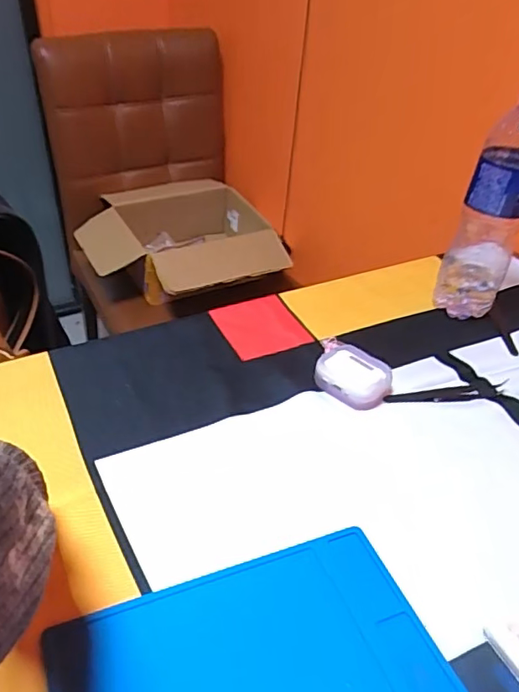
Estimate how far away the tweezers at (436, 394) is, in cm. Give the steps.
Edge pixels: (384, 399), (501, 387)
Real size parallel to the image plane: about 11.0 cm
Size in the image = sqrt((501 - 384)^2 + (399 - 387)^2) = 118 px
Focal length: about 540 px
Depth = focal length * real size / size in the image = 540 * 11.0 / 118 = 50.3 cm
